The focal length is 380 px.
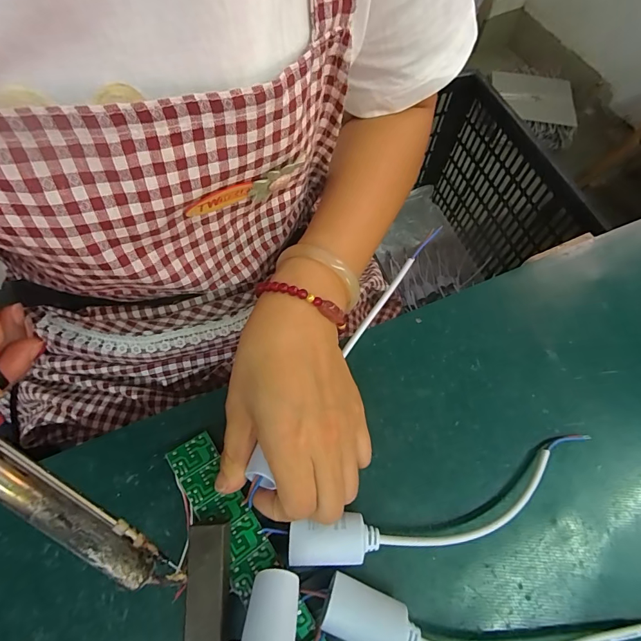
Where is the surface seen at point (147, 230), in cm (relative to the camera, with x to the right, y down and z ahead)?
(-9.1, -4.7, 19.8)

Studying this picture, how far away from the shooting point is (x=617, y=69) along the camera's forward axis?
1.29 meters

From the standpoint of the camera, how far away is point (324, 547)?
0.21m

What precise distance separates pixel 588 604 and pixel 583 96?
67.90 inches

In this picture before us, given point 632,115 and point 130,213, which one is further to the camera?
point 632,115

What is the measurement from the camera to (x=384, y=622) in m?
0.20

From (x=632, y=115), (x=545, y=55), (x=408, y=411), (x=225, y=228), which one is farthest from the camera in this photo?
(x=545, y=55)

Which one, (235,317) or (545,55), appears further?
(545,55)

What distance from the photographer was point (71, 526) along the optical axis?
0.496 feet

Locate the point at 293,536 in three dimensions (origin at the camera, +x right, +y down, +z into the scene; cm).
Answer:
(-1.6, 12.3, 21.5)

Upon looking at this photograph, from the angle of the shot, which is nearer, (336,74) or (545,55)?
(336,74)

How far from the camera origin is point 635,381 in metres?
0.28

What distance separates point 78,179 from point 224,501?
189 mm

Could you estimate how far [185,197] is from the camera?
0.19 metres

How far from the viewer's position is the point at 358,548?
8.41 inches

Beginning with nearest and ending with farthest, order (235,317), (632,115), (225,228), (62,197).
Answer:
(62,197)
(225,228)
(235,317)
(632,115)

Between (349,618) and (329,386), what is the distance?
120mm

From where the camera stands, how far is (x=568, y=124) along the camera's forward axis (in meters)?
1.28

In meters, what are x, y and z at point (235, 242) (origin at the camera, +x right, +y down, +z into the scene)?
(-0.059, -0.054, 0.260)

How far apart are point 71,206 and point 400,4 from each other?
223 mm

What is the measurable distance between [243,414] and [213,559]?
7.6cm

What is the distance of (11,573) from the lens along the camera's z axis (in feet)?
0.72

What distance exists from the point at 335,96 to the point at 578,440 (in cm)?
27.9
